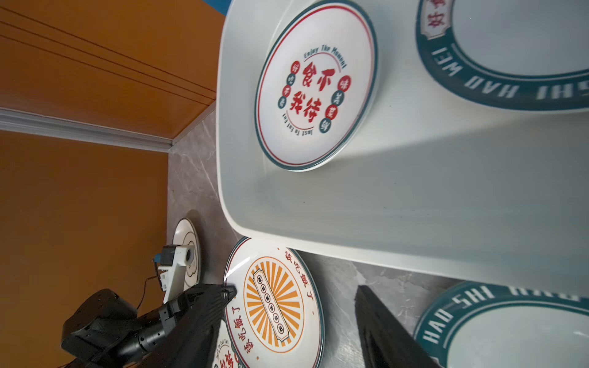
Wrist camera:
Out of point 247,130 and point 521,218, which is closer in?
1: point 247,130
2: point 521,218
2: point 521,218
Out of point 48,232 and point 176,331, which is closer in?
1: point 48,232
2: point 176,331
2: point 176,331
Out of point 321,60 and point 210,81, which is closer in?
1: point 210,81
2: point 321,60
2: point 321,60
